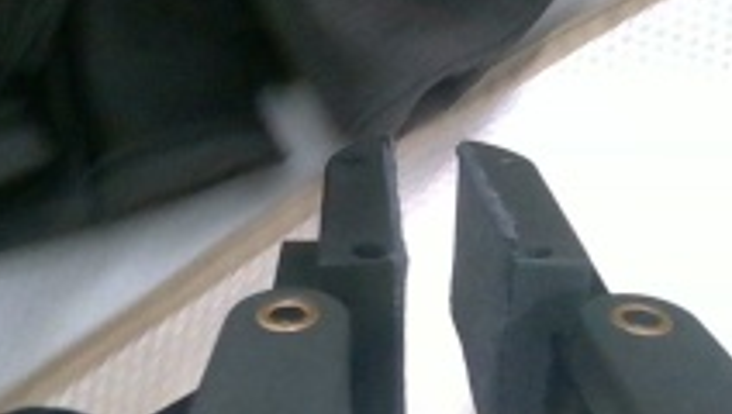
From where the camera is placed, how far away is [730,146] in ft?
0.640

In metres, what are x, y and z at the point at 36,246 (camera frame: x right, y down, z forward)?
(-0.078, 0.009, 0.177)

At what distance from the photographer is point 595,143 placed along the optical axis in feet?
0.639

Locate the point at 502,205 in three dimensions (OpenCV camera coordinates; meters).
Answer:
(0.017, 0.000, 0.096)

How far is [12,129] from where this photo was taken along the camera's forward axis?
163 millimetres

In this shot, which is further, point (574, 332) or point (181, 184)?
point (181, 184)

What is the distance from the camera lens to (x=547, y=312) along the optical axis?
0.084 metres

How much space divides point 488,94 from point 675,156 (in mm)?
51

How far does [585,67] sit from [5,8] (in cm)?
14.3

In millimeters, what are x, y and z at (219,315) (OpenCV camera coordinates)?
(-33, 24, 168)

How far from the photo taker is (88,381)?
0.160 meters

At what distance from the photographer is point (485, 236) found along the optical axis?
0.096 m

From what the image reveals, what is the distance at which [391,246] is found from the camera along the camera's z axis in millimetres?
86

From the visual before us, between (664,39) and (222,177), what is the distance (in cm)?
12.1

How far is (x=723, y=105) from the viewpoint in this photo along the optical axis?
0.200 m

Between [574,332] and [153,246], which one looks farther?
[153,246]

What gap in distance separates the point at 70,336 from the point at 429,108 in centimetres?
10.1

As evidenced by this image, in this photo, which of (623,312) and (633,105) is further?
(633,105)

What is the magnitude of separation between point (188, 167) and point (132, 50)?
0.031 metres

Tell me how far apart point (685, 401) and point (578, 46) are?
14.9cm

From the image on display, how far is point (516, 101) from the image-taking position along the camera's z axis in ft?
0.642
